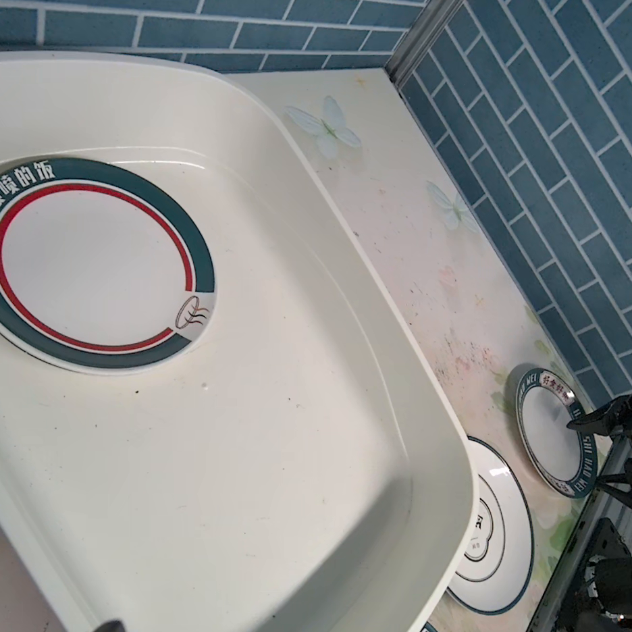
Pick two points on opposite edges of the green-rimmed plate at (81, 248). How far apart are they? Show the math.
Physical size ≈ 16.9 cm
Edge pixels: (67, 368), (108, 164)
Apparent size = sqrt((108 - 67)^2 + (368 - 164)^2) = 208 px
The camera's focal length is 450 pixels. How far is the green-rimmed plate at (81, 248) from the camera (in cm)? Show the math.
Depth = focal length * physical size / apparent size = 450 * 16.9 / 208 = 36.6 cm
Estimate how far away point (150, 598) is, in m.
0.315
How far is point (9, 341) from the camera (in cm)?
30.3
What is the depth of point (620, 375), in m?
0.786
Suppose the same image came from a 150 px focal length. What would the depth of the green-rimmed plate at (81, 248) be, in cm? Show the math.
Depth = focal length * physical size / apparent size = 150 * 16.9 / 208 = 12.2 cm
